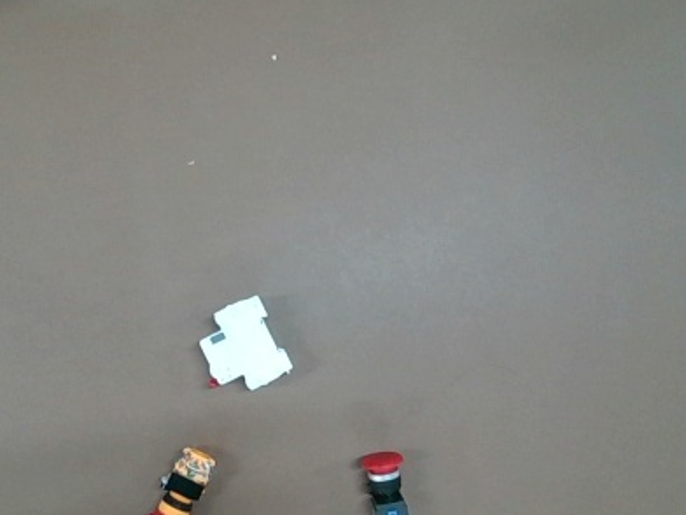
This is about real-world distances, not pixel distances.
The distance from the spot at pixel (x=489, y=407) to the spot at pixel (x=517, y=170) is 225 millimetres.
The distance between the camera and the spot at pixel (x=489, y=407) comes out to 643 millimetres.
The spot at pixel (x=634, y=473) is at a depth of 645 millimetres.
The spot at pixel (x=252, y=228) lies at roughly 644 millimetres from the camera.
The spot at pixel (x=326, y=493) and the spot at pixel (x=634, y=473) sit about 292 millimetres from each other.
The spot at pixel (x=265, y=407) lies at roughly 628 millimetres from the camera.
In camera coordinates, the spot at pixel (x=587, y=118) has a depth of 677 millimetres.
The actual distance between the spot at pixel (x=587, y=118) and the spot at pixel (x=265, y=407) is close to 410 millimetres.
